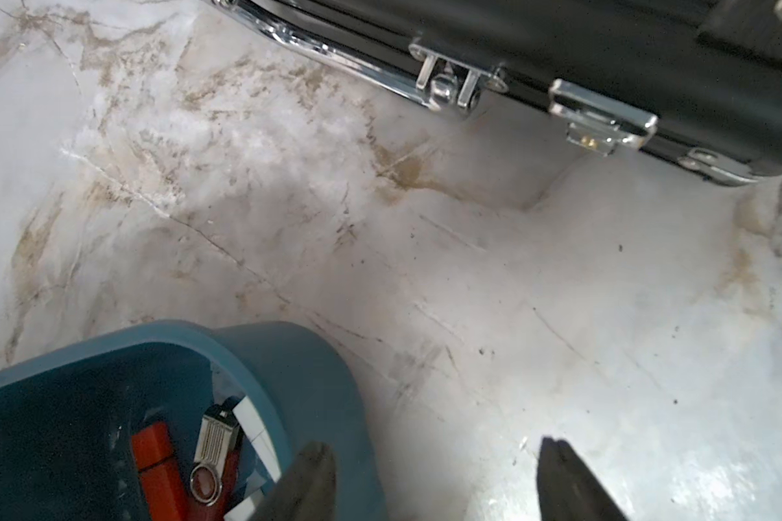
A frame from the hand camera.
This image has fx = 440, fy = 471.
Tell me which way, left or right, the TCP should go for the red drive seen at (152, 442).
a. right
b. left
b.
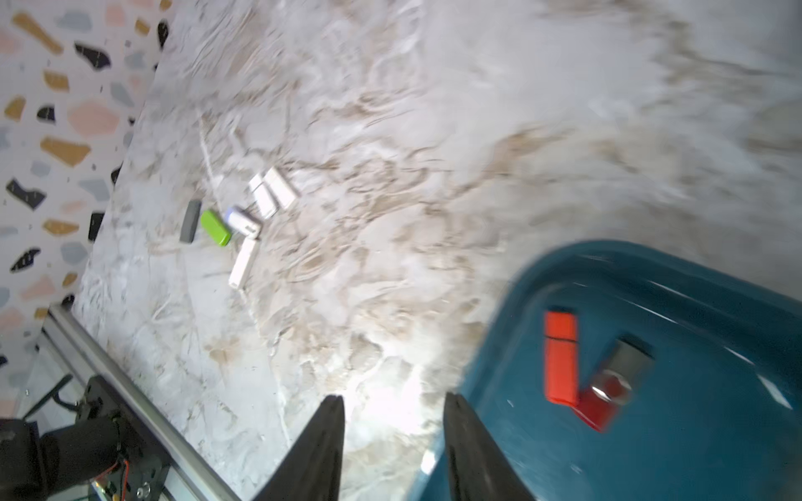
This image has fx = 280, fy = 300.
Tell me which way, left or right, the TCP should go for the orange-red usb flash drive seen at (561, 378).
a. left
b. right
b.
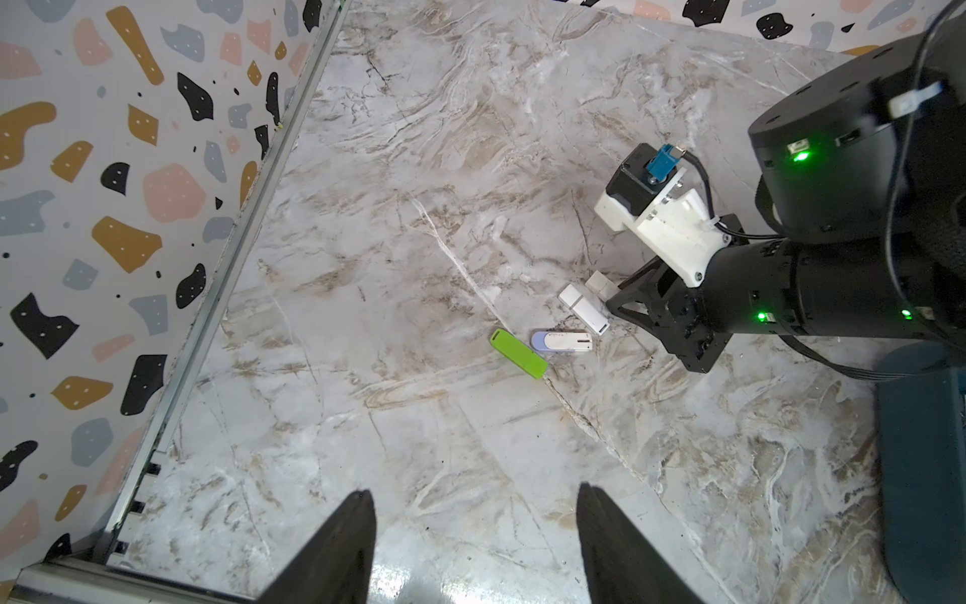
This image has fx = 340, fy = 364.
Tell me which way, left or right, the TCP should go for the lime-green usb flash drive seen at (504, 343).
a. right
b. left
a.
